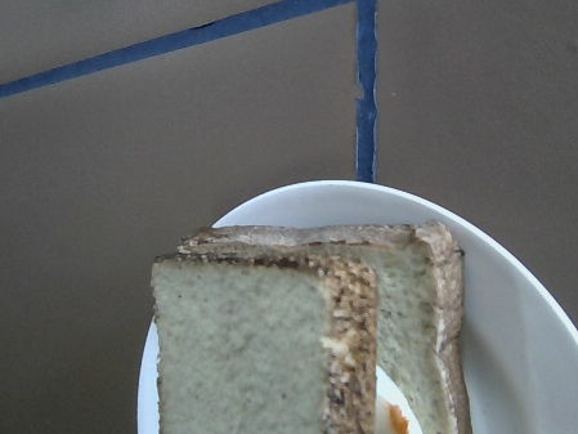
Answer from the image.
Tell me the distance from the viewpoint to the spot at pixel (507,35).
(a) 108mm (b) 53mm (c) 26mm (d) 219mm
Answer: d
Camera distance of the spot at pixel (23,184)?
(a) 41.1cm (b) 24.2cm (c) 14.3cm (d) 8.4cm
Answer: a
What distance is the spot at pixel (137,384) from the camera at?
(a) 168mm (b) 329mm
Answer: b
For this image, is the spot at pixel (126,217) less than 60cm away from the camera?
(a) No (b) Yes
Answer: b
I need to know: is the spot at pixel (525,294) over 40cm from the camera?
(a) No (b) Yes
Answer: a
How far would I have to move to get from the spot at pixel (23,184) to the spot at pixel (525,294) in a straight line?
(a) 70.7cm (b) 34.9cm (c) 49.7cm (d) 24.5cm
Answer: b
